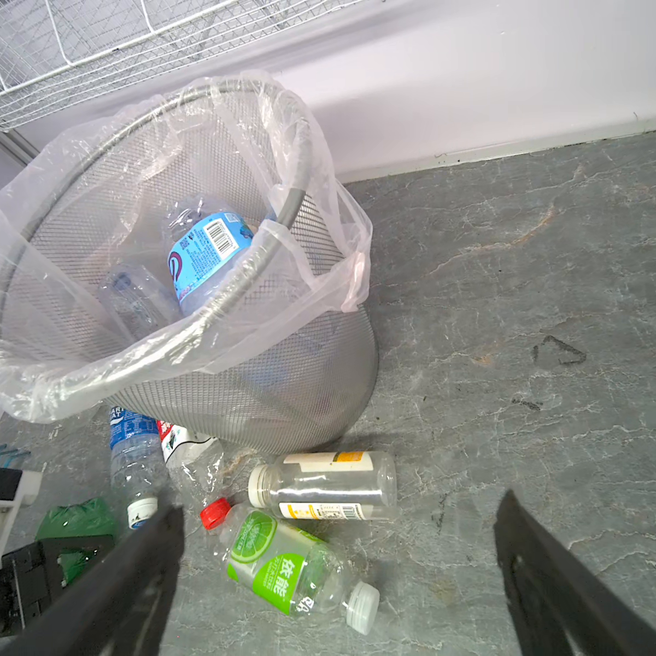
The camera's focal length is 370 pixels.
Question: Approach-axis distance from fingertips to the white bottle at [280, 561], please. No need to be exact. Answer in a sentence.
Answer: The along-axis distance from the fingertips to the white bottle at [280, 561] works out to 14 cm.

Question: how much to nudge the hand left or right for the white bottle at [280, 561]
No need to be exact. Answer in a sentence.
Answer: To line the gripper up with the white bottle at [280, 561], it needs to move 5 cm left.

